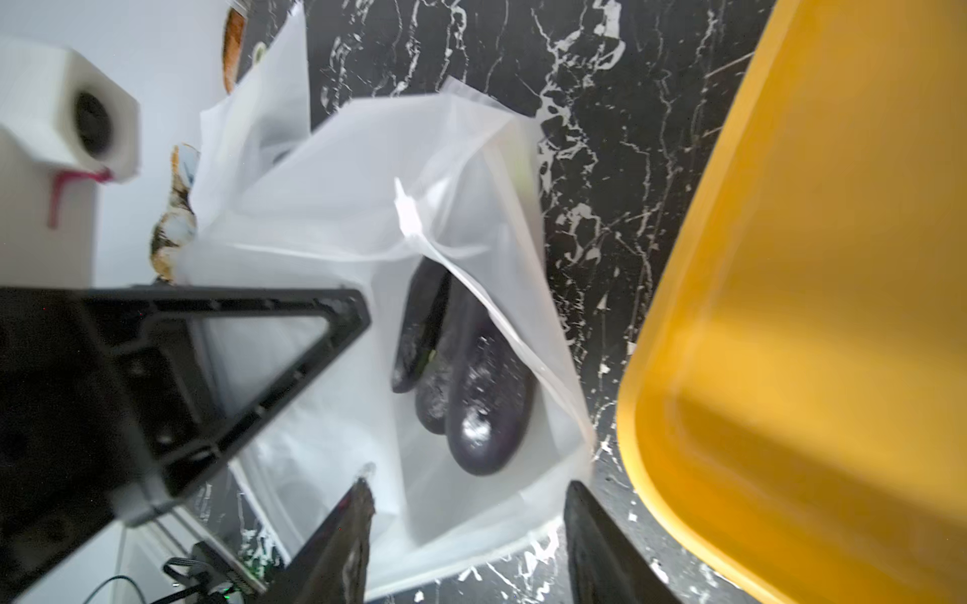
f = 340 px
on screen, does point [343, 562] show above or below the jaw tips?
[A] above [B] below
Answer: B
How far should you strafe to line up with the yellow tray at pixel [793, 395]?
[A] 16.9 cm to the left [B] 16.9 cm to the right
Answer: B
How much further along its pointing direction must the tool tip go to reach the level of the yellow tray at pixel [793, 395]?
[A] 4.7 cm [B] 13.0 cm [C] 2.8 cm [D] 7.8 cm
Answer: D
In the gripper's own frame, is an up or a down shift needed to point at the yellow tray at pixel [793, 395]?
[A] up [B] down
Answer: B
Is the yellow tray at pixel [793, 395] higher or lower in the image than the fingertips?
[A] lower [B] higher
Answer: B
